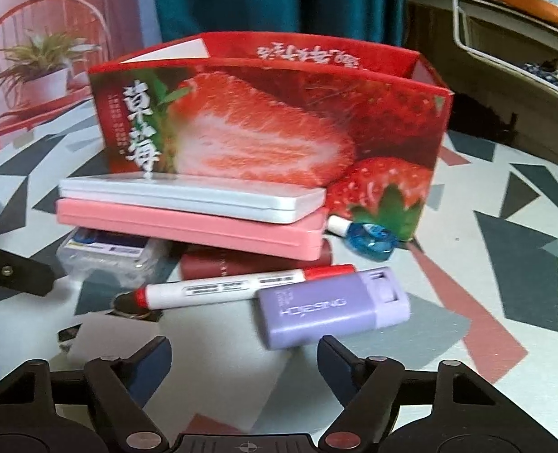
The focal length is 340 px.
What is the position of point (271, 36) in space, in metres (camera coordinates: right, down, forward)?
(-0.005, -0.254, 0.401)

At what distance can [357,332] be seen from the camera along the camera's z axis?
0.614ft

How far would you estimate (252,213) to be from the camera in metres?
0.169

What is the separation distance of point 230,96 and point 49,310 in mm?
206

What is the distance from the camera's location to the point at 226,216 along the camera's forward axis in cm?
17.8

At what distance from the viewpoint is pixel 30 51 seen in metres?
0.664

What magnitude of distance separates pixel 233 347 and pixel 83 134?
44.5 cm

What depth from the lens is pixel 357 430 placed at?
5.8cm

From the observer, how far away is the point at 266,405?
0.160m

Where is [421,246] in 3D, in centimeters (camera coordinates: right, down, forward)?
(11.9, 1.4, 26.4)

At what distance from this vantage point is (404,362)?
7.12 inches

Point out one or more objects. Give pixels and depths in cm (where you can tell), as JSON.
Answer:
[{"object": "blue tape dispenser", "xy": [368, 240], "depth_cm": 24.7}, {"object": "clear plastic box", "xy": [110, 256]}, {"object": "white case", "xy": [192, 197], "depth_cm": 17.7}, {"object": "pink case", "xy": [192, 228], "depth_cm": 18.1}, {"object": "open red strawberry box", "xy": [269, 117], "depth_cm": 23.9}, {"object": "purple case", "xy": [332, 307], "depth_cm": 18.6}]

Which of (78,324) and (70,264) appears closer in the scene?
(78,324)

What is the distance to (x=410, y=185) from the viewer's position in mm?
236

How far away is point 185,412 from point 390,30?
63.1cm

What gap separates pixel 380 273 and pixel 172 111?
0.664 feet

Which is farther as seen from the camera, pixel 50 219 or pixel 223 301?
pixel 50 219

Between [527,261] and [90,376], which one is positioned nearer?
[90,376]
